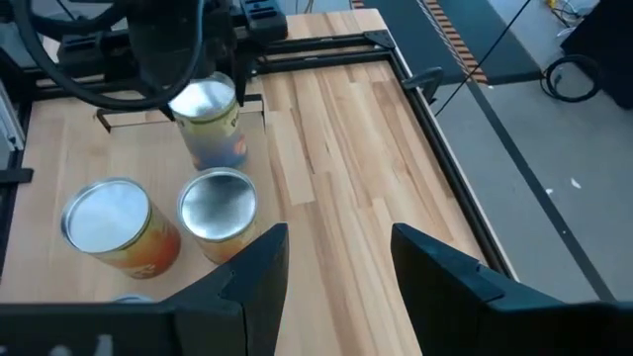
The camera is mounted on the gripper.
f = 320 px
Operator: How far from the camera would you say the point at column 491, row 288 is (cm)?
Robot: 6
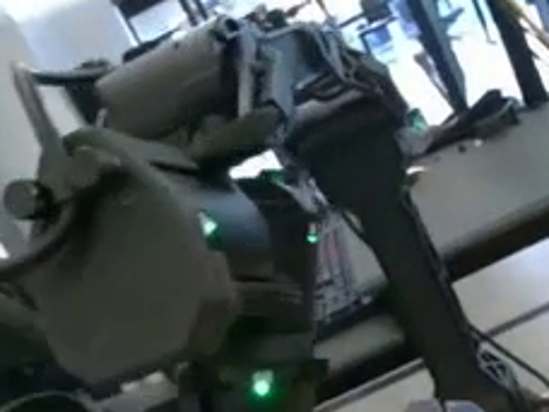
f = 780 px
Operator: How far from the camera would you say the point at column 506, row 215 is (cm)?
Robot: 100
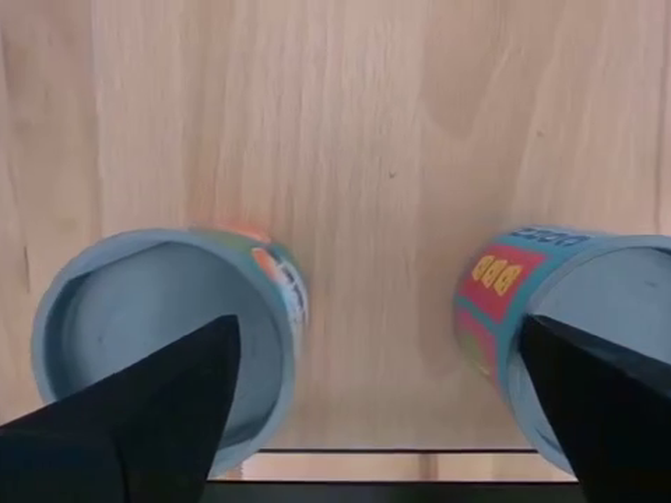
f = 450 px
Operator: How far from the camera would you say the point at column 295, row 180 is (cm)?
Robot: 31
